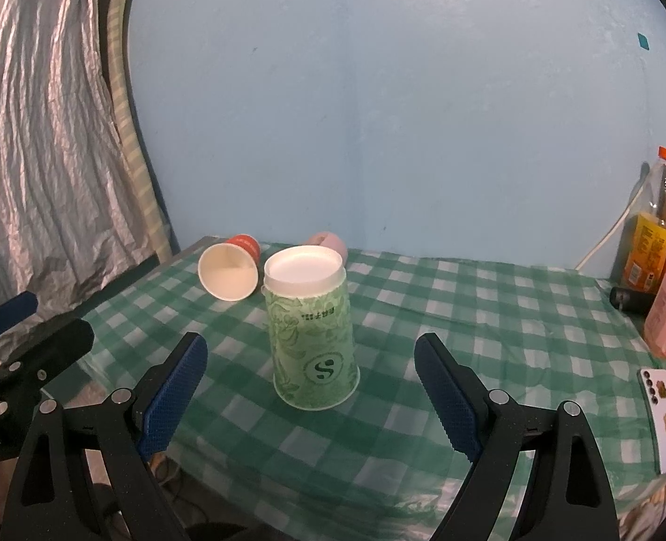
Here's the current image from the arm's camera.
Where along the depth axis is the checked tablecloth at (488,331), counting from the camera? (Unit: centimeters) It's about 31.7 centimeters away.
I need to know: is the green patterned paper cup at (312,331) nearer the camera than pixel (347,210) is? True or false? true
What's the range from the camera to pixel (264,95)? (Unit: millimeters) I'd say 439 millimeters.
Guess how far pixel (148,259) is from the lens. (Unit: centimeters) It's roughly 62.6 centimeters from the lens.
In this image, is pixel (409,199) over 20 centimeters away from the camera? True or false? true
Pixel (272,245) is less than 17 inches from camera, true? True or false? false
